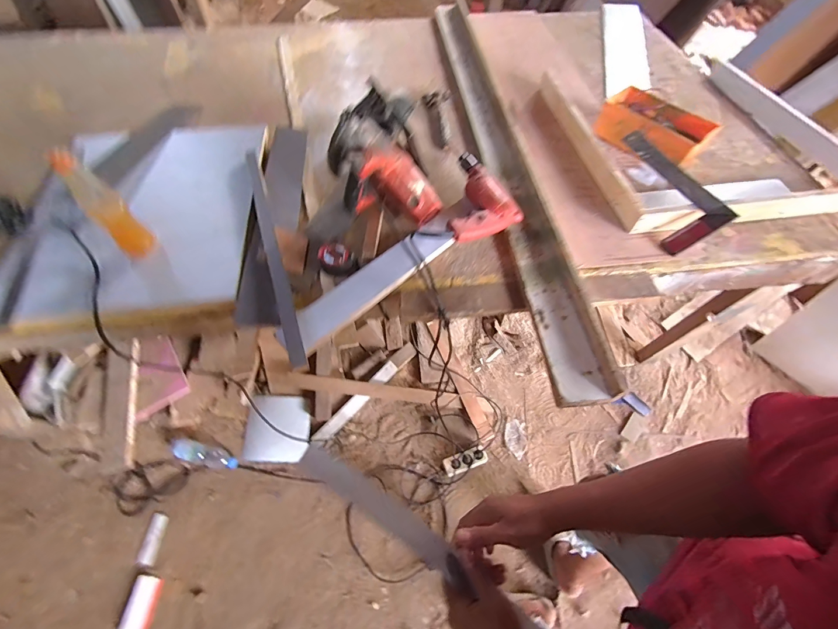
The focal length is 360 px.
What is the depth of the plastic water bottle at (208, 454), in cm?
128.5
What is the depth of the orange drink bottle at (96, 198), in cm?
62.0
